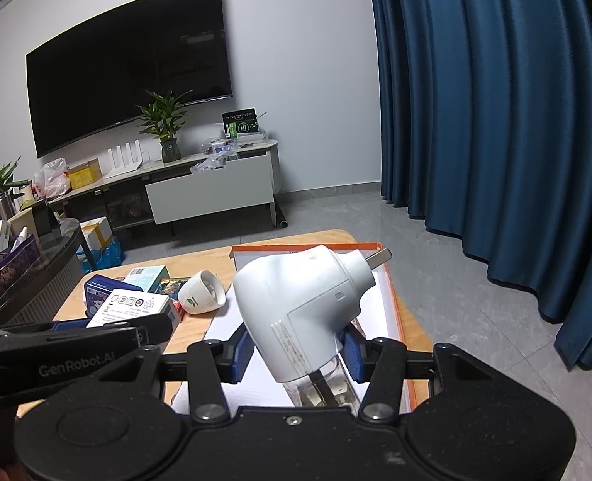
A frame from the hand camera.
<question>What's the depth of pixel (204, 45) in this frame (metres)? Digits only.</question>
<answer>1.322</answer>
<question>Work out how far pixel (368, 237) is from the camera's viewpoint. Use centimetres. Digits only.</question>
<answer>139.8</answer>
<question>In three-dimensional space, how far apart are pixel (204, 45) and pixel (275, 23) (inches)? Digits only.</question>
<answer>17.2</answer>
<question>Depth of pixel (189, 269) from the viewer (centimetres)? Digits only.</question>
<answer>49.9</answer>
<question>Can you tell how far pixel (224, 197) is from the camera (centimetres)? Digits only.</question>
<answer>133.2</answer>
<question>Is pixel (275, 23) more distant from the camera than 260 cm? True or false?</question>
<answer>false</answer>
